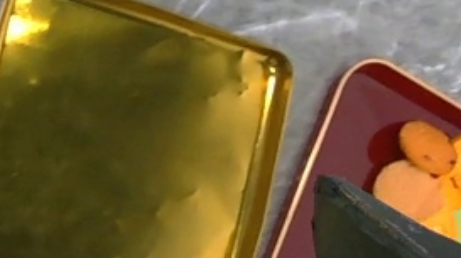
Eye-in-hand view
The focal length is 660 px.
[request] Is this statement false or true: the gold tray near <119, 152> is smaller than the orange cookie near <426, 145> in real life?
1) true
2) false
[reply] 2
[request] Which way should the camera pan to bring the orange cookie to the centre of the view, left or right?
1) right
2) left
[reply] 1
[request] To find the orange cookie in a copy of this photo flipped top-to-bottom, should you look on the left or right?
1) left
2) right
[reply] 2
